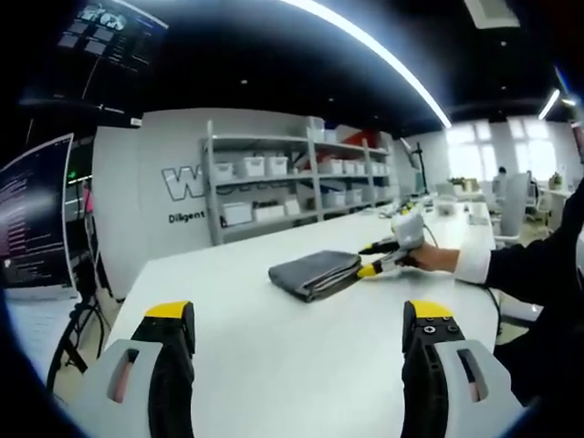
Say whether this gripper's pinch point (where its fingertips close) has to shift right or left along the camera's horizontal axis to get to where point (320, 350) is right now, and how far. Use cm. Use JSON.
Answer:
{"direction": "right", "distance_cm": 3.8}

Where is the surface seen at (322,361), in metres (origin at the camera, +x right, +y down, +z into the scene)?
(0.036, 0.193, 0.207)

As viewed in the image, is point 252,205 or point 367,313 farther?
point 252,205

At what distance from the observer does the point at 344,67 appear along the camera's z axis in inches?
84.89

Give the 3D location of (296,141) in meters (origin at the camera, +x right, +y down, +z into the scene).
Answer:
(0.005, -1.155, 2.767)

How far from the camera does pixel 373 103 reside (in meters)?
3.31

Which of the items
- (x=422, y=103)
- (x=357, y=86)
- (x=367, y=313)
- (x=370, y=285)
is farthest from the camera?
(x=422, y=103)

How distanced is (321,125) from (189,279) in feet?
10.38

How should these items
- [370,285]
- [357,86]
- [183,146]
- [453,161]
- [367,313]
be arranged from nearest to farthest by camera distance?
[367,313]
[370,285]
[183,146]
[357,86]
[453,161]

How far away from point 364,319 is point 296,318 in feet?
0.41

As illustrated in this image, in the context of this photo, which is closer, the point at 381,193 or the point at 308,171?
the point at 308,171

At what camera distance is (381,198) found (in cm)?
427.0

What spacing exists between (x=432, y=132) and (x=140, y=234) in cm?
735.6

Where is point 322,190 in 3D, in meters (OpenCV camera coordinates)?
(0.535, -0.565, 3.825)

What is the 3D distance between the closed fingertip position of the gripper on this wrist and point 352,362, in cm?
17.3

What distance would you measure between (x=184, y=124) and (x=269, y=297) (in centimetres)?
294.1

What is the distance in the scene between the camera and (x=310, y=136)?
277.1 cm

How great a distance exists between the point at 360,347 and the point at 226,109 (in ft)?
11.11

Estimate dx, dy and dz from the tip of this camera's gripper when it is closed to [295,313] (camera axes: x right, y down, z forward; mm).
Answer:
(1, 131, 216)

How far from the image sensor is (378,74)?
2318 mm

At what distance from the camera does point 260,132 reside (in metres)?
3.06

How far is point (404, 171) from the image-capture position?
521.5 centimetres

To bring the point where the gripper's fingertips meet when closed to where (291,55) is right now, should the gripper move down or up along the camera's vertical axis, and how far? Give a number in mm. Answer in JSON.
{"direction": "up", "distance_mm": 2135}

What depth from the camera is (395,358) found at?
18.0 centimetres

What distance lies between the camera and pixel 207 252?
91.7 cm

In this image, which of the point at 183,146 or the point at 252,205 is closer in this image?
the point at 183,146

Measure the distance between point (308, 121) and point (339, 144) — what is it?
70.9cm
